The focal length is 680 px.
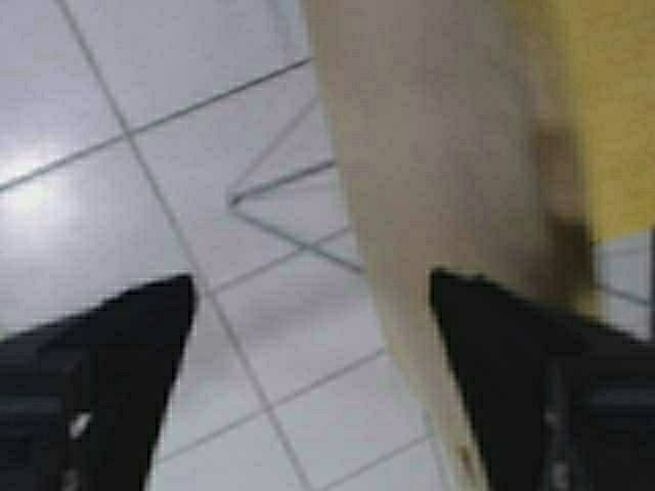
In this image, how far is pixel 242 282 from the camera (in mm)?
1029

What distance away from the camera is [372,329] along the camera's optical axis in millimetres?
1186

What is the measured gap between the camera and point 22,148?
0.815 meters

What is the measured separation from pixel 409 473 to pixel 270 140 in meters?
0.826

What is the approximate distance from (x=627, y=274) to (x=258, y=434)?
0.794 meters

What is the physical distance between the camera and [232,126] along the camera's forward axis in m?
0.900

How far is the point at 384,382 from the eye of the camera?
1261 millimetres

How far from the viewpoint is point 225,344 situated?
107.6 centimetres

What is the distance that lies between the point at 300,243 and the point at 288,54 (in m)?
0.286

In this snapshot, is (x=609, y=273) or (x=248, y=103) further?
(x=609, y=273)

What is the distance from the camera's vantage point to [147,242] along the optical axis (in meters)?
0.938

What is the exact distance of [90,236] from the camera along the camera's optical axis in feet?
2.960

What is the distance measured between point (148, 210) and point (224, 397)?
369mm

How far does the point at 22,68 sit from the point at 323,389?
0.710 metres

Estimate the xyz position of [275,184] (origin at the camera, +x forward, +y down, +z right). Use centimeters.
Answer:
(98.8, -11.9, -7.5)

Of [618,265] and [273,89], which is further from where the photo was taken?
[618,265]

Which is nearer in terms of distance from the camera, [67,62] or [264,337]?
[67,62]

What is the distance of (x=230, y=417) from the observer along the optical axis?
1.157 meters

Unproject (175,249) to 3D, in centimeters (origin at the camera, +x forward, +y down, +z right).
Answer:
(95.9, -2.5, -21.4)

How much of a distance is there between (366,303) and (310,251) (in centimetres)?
16.4

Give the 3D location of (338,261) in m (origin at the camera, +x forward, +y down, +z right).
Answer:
(1.091, -0.008, 0.018)
